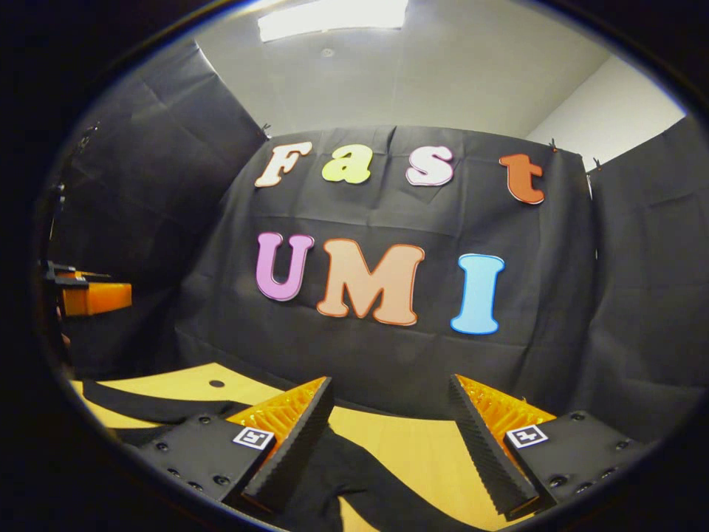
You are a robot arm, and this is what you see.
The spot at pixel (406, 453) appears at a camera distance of 0.393 m.
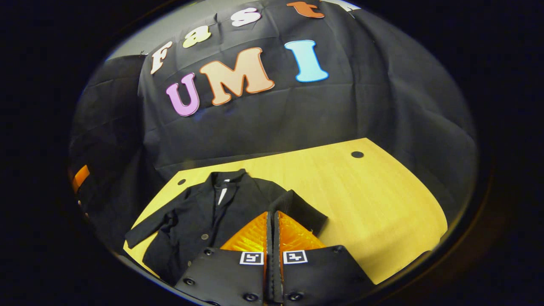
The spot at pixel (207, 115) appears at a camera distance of 0.762 m.
